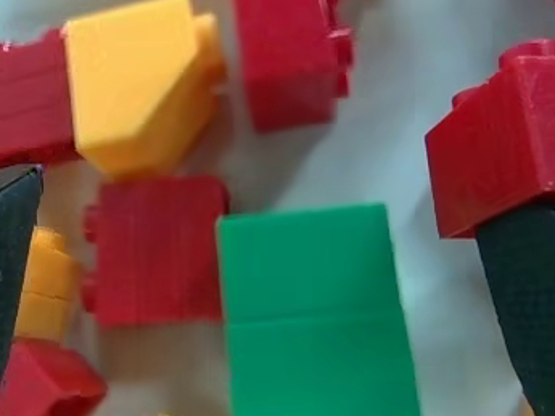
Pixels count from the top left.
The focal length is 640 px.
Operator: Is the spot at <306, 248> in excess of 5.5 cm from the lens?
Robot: Yes.
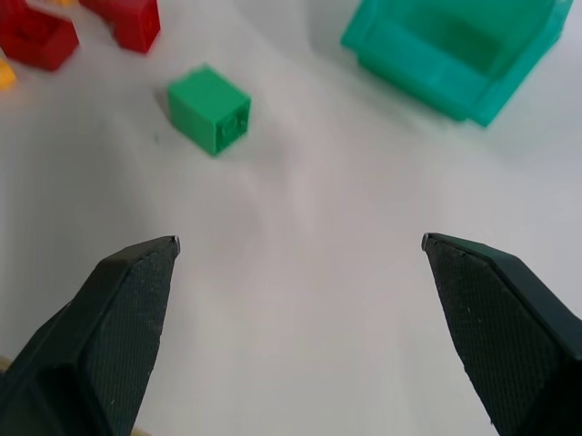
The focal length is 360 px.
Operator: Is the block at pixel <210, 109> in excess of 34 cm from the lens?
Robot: No.
